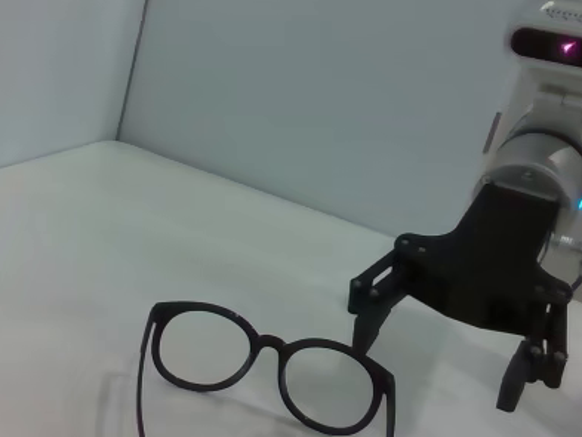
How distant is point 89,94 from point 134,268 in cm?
31.0

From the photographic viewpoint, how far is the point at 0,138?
793 mm

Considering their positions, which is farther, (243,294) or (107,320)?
(243,294)

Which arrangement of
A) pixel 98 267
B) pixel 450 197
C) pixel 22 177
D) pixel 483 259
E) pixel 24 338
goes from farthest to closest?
pixel 450 197 > pixel 22 177 > pixel 98 267 > pixel 24 338 > pixel 483 259

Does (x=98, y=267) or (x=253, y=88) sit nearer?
(x=98, y=267)

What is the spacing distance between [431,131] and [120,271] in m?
0.38

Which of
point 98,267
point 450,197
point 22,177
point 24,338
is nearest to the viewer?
point 24,338

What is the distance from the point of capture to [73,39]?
85.4 centimetres

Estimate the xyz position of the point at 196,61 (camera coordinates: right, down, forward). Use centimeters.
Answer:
(-10.3, -17.1, 97.4)

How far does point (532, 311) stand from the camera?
17.93 inches

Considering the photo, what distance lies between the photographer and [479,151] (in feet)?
2.96

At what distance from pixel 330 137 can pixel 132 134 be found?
23.4 cm

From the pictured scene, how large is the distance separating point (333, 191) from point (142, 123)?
0.766 feet

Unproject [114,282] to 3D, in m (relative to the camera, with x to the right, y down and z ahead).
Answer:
(-0.128, 0.047, 0.651)

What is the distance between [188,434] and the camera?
493mm

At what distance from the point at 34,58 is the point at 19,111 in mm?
50

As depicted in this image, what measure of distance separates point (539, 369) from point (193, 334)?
0.23 m

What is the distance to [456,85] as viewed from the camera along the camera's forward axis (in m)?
0.89

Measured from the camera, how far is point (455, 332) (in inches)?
29.15

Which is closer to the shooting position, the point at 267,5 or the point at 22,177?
the point at 22,177

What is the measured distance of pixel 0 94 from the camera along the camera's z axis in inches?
30.22

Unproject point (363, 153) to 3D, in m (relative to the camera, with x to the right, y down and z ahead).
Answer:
(0.075, -0.067, 0.936)

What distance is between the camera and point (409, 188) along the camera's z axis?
929 mm
